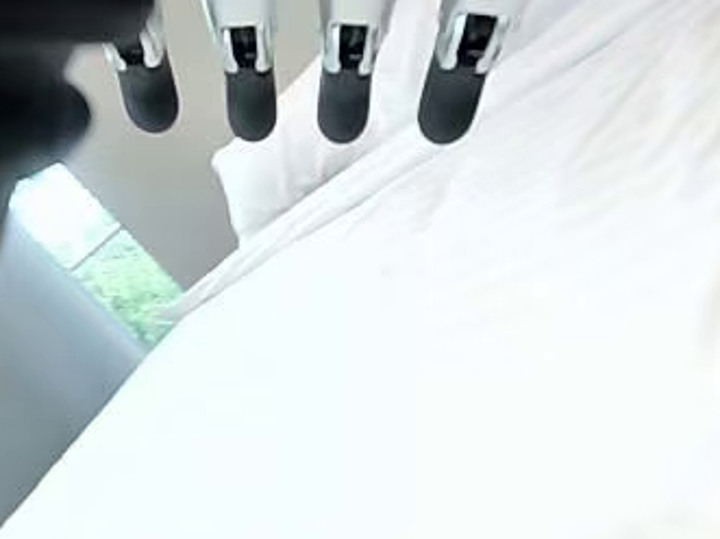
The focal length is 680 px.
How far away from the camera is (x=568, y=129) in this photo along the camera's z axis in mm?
686

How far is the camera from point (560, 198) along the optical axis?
578 mm

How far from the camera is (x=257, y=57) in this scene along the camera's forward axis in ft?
0.552

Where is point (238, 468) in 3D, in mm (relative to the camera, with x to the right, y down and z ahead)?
(-106, 173, 594)

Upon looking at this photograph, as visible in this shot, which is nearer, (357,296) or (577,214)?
(577,214)

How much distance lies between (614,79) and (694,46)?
3.31 inches

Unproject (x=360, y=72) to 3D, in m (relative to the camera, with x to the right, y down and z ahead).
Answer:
(0.000, -0.051, 0.179)

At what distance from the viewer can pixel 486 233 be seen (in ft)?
2.049

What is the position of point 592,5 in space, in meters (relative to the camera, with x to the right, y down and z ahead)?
(0.274, -0.319, 0.874)

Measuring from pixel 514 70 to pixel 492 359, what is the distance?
1.853ft

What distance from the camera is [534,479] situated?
0.359 metres

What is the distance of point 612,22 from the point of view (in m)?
0.833

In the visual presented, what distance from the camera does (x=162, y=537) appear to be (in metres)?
0.590

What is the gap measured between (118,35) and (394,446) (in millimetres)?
416

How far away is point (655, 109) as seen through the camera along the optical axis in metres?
0.587

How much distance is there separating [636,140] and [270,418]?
378mm

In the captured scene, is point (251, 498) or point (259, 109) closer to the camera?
point (259, 109)

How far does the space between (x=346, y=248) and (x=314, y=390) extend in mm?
299

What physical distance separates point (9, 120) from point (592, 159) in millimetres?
587

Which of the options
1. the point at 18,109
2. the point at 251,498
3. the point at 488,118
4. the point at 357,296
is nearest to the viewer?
the point at 18,109

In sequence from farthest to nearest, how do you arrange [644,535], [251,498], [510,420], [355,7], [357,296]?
[357,296]
[251,498]
[510,420]
[644,535]
[355,7]

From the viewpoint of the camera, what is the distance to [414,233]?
2.442 feet

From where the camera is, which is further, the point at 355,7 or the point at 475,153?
the point at 475,153
